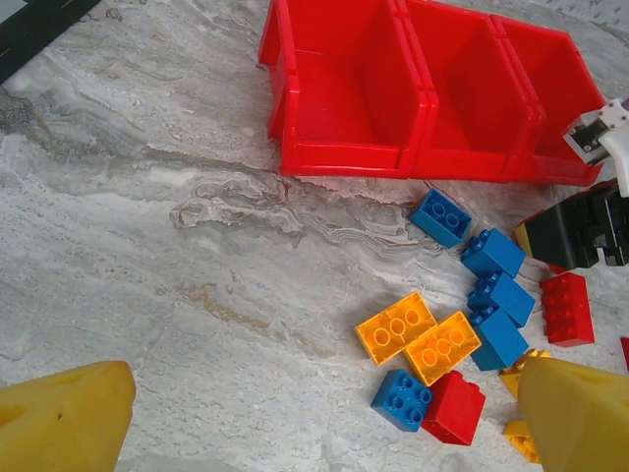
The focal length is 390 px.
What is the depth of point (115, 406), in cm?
8.7
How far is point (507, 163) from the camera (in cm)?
37.1
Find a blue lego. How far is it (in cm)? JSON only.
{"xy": [503, 346], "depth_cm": 30.5}
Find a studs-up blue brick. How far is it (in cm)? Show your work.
Position in the image: (403, 400)
Opposite edges: (379, 388), (425, 412)
Size in the image = sqrt((425 - 379)^2 + (412 - 388)^2) = 52 px
True size ≈ 3.6 cm
Distance from the camera = focal length * true size / size in the image = 390 * 3.6 / 52 = 27.0 cm
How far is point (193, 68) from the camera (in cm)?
35.6
